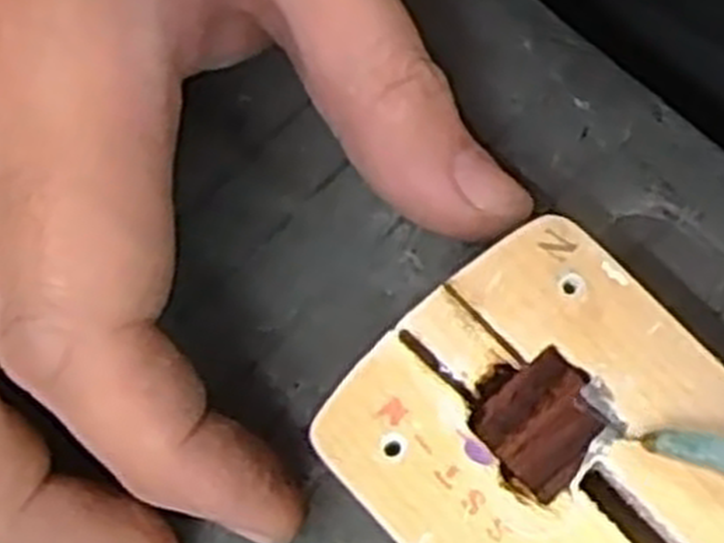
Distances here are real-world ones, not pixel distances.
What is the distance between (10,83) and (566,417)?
0.322 feet

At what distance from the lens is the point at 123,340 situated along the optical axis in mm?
165

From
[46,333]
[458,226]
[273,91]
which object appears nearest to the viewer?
[46,333]

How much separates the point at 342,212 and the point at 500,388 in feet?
0.198

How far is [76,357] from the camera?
16.3cm

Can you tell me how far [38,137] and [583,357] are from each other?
8.9 cm

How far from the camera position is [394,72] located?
191 mm

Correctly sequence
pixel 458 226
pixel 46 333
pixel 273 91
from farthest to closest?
pixel 273 91
pixel 458 226
pixel 46 333

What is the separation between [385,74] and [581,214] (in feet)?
0.154

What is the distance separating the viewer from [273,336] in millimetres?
204

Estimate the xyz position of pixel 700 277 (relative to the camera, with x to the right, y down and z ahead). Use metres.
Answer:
(0.065, 0.001, 0.193)

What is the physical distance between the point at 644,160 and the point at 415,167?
49 mm

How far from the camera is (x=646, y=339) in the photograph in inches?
6.43

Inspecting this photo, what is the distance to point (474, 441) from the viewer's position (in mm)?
162

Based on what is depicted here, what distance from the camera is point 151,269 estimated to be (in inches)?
6.65

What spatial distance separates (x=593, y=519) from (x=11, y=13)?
4.60 inches

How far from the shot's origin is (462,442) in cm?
16.2

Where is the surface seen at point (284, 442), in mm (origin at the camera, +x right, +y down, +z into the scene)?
(-13, 31, 195)

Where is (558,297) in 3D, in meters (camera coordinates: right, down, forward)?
(0.033, 0.004, 0.169)

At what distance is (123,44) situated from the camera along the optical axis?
0.557 feet

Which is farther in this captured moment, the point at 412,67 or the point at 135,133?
the point at 412,67

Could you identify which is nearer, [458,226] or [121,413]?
[121,413]
